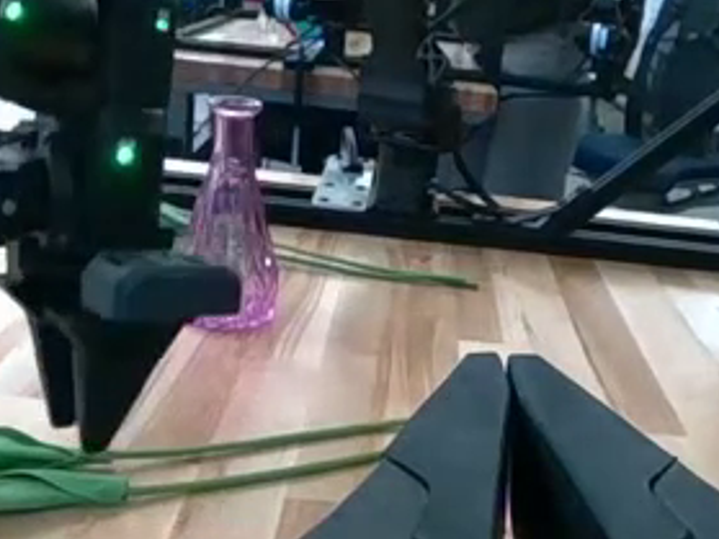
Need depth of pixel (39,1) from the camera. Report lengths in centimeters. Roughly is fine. 32 cm, roughly.
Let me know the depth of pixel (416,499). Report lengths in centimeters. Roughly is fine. 7 cm from the camera.
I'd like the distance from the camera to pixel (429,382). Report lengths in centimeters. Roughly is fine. It's roughly 52 cm from the lens.
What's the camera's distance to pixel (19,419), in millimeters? About 449 mm.
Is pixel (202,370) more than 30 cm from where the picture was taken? yep
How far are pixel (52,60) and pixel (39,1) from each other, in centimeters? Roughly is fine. roughly 2 cm
